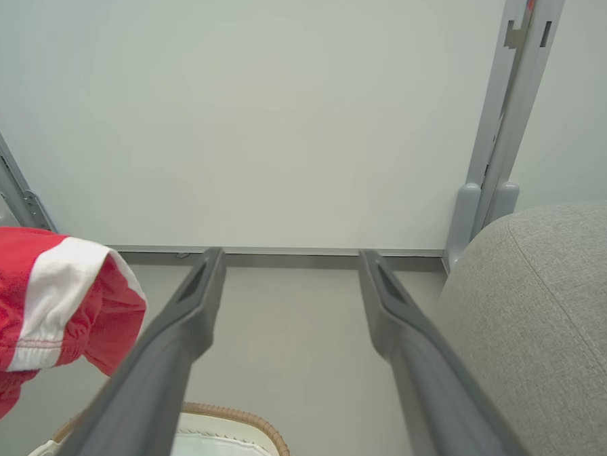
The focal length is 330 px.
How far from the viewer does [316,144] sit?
2.035 ft

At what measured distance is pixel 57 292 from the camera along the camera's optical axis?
0.17 metres

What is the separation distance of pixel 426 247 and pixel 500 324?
0.42m

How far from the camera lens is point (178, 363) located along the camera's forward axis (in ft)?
0.24

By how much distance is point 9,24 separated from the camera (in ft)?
1.73

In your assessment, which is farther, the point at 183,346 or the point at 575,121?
the point at 575,121

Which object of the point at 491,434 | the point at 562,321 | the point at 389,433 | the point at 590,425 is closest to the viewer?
the point at 491,434

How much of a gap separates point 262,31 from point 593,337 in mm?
551

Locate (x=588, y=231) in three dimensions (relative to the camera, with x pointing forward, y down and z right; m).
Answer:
(0.326, 0.003, 0.269)

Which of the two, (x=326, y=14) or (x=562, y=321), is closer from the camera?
(x=562, y=321)

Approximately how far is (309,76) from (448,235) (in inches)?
16.59

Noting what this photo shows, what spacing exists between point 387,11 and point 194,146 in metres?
0.40

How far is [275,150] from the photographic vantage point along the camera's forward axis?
632 millimetres

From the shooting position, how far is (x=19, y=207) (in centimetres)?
71.5

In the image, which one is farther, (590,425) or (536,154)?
(536,154)

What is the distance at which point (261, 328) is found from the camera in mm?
669

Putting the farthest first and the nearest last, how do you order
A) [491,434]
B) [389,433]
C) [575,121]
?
[575,121] → [389,433] → [491,434]

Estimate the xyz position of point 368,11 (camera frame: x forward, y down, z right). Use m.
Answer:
(0.500, -0.323, 0.097)

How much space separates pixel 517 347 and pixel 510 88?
0.44 metres

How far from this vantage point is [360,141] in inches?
24.09

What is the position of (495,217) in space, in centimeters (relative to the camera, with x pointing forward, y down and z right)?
(66.2, -2.0, 36.7)

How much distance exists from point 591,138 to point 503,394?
20.31 inches

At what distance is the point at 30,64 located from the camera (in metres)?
0.57
